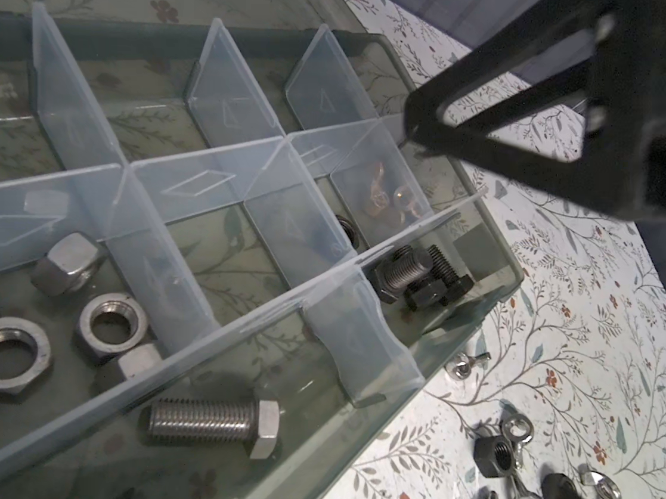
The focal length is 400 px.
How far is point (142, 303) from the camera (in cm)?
17.1
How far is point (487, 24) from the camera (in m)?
0.531
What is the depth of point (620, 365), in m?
0.431
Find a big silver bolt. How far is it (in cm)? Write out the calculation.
Position in the image: (177, 419)
Edge pixels: (139, 428), (278, 430)
Size in the image = sqrt((278 - 139)^2 + (430 - 428)^2) = 139 px
Real size: about 5.2 cm
Distance = focal length * real size / size in the image = 400 * 5.2 / 139 = 15.0 cm
